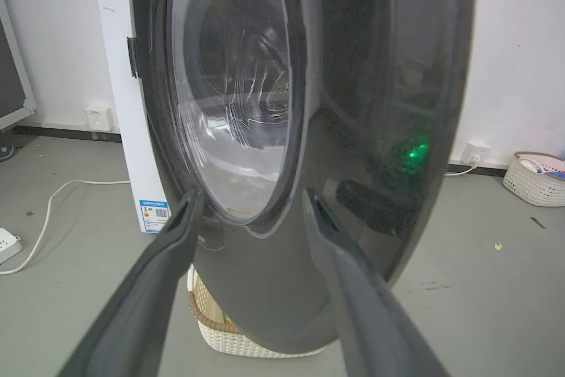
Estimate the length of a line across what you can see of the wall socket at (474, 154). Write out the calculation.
True size ≈ 10.6 cm
Edges: (469, 164), (481, 142)
Size in pixels = sqrt((481 - 469)^2 + (164 - 142)^2) = 25 px
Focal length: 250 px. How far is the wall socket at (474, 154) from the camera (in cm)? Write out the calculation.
Distance = focal length * true size / size in pixels = 250 * 10.6 / 25 = 106.0 cm
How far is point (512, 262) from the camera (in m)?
0.75
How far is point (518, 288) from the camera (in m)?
0.67
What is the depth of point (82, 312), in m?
0.53
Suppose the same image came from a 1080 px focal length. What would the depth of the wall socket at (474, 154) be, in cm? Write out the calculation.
Distance = focal length * true size / size in pixels = 1080 * 10.6 / 25 = 457.9 cm
